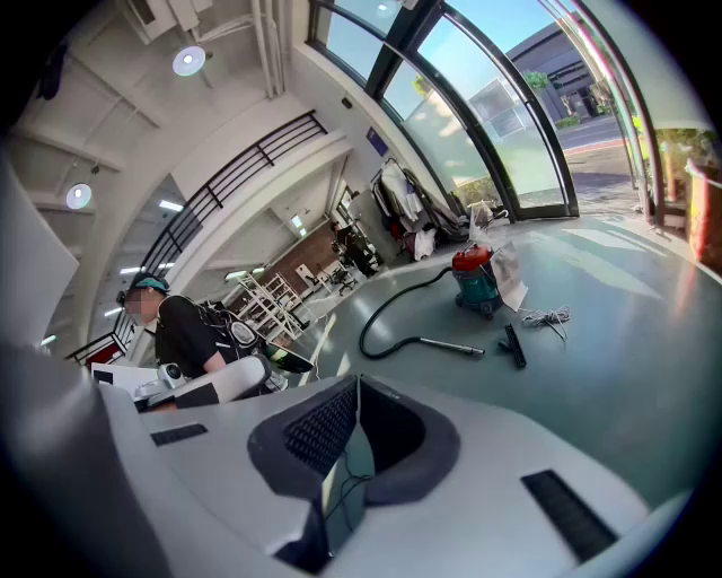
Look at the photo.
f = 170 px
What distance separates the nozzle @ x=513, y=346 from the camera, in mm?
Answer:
719
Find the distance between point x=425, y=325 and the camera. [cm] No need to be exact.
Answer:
137
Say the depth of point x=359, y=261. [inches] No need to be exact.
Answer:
170
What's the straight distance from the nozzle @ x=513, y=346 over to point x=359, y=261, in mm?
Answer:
3846
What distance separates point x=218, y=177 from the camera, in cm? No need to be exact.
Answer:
235
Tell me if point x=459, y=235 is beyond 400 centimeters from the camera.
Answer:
No
